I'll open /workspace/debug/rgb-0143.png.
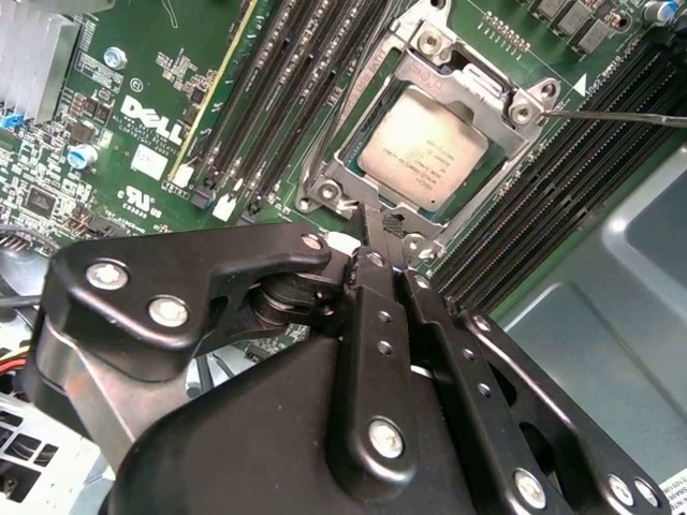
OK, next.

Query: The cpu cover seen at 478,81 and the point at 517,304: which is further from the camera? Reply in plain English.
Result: The point at 517,304 is further away.
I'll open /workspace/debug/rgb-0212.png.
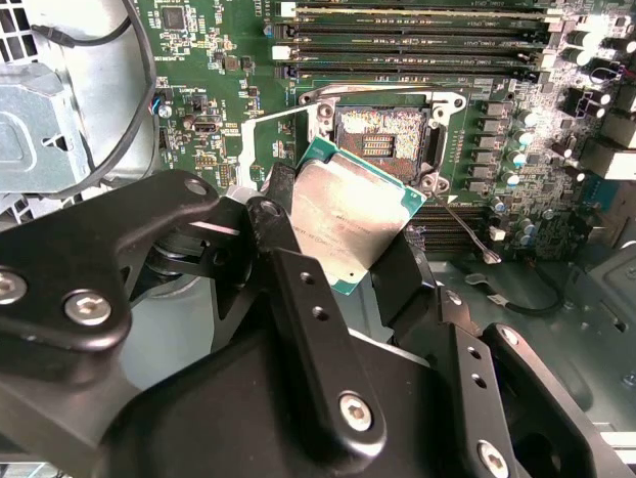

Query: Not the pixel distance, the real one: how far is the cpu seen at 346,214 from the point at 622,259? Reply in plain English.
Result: approx 21cm
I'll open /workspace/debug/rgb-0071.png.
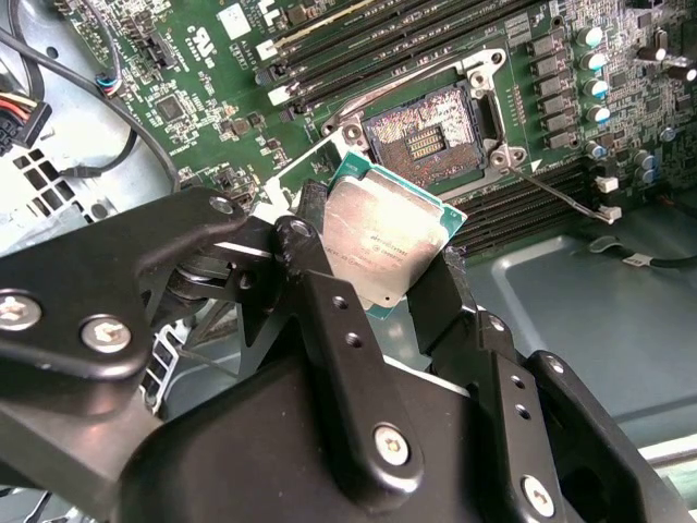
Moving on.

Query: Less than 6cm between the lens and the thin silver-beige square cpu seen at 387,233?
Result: no
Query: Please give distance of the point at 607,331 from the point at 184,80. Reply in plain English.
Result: The distance is about 25cm.
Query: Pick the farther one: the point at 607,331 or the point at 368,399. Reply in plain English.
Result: The more distant is the point at 607,331.
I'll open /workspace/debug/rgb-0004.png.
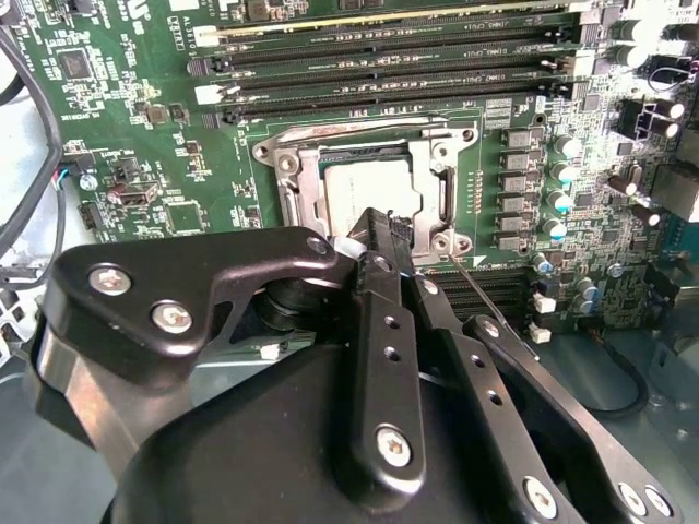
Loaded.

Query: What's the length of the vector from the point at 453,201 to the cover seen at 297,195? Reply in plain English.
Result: Estimated: 7cm.
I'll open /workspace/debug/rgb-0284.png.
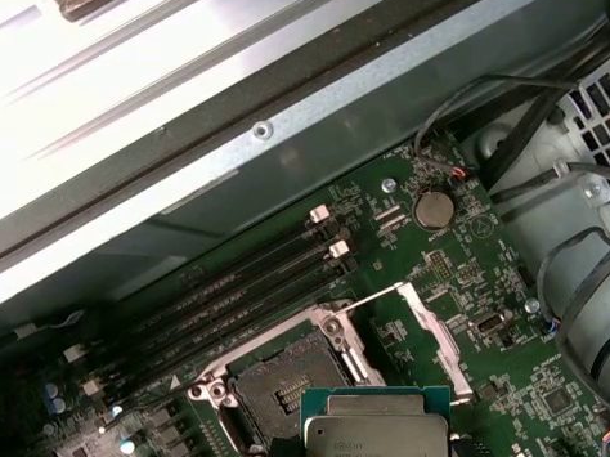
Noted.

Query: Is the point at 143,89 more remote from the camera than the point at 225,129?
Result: yes
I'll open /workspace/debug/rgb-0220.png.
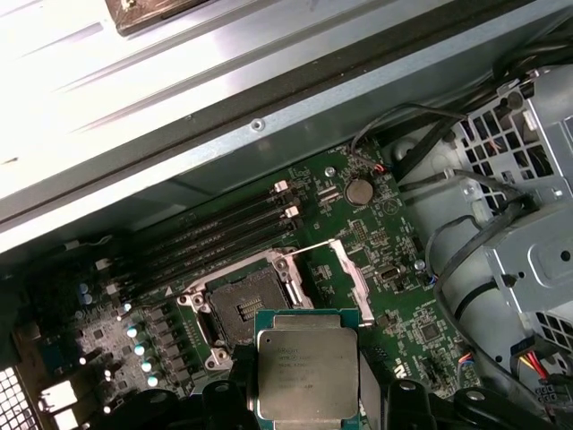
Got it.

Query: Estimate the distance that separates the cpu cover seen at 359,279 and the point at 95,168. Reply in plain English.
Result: Just about 19cm.
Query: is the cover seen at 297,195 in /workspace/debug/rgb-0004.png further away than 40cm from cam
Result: no
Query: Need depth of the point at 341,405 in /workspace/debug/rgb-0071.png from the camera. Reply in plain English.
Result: Close to 7cm.
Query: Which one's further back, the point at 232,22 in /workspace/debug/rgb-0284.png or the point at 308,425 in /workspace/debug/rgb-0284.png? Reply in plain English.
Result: The point at 232,22 in /workspace/debug/rgb-0284.png, by depth.
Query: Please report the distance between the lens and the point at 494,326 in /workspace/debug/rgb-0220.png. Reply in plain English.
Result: Maybe 28cm.
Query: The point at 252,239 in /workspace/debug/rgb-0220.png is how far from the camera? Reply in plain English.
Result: About 28cm from the camera.
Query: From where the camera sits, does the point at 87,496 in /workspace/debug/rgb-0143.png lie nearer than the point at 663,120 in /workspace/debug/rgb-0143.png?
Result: no
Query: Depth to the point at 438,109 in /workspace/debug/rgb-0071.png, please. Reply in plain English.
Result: 23cm or so.
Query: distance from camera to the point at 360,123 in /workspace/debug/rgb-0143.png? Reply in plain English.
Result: 17cm from the camera.
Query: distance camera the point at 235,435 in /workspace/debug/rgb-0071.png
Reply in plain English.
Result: I'd estimate 6cm.
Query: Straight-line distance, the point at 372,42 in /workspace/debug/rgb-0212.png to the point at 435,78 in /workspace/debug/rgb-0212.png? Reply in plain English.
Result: approx 4cm
